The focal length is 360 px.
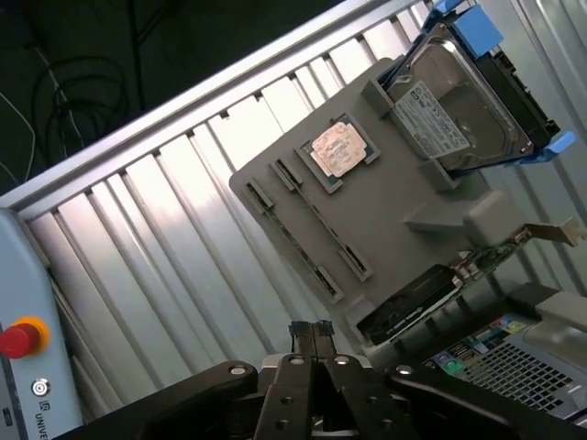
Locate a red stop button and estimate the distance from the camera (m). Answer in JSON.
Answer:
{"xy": [19, 337], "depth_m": 0.311}

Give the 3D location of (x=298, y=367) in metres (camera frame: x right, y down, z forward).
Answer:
(0.002, 0.041, 0.103)

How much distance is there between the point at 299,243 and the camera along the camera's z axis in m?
0.363

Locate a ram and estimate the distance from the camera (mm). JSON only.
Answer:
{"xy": [292, 238], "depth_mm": 361}

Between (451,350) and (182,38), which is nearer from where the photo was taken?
(451,350)

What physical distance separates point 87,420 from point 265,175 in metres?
0.313

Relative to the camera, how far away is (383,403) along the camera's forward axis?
83 mm

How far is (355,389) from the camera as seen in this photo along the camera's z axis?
0.089m

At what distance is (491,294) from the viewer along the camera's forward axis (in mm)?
378

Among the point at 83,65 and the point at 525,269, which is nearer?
the point at 525,269

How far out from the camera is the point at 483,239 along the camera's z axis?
233mm

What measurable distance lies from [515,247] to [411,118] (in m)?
0.138

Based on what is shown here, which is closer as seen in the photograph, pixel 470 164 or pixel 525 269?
pixel 470 164

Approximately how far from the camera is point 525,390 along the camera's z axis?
26.5cm

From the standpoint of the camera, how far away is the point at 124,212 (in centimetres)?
36.7

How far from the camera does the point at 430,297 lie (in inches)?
11.64

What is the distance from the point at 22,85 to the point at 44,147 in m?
0.212

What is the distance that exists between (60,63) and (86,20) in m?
0.164

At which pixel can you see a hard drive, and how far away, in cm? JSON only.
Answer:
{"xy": [458, 109], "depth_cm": 25.1}

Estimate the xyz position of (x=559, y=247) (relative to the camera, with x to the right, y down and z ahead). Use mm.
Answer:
(283, 25, 378)
